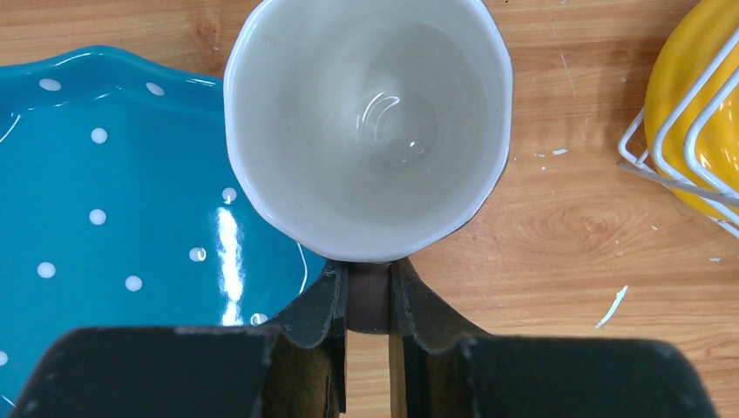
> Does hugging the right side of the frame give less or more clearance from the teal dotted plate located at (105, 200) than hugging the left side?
More
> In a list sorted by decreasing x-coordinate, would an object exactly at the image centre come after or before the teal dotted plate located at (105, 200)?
Before
